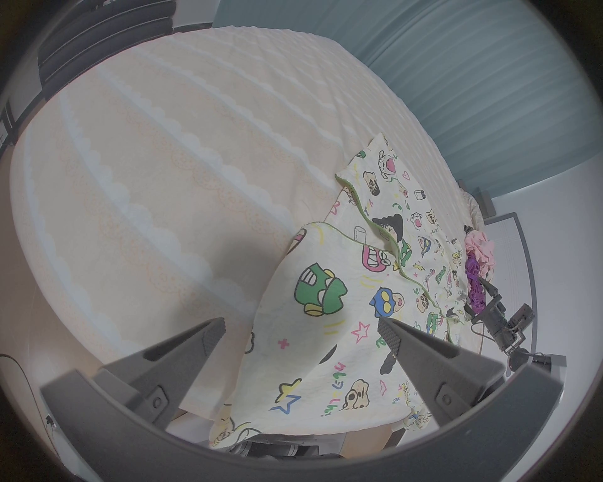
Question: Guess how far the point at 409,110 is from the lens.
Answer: roughly 712 mm

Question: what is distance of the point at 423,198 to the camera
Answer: roughly 304 mm

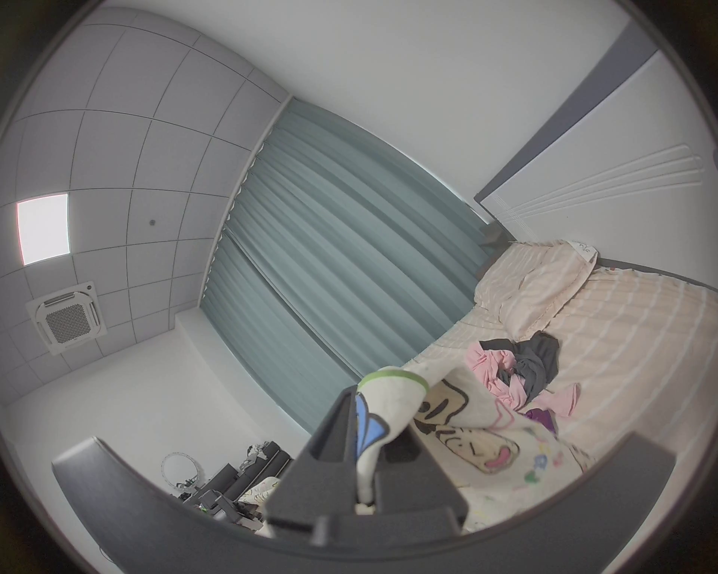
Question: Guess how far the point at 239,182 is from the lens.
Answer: roughly 1862 mm

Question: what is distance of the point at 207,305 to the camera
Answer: roughly 2639 mm

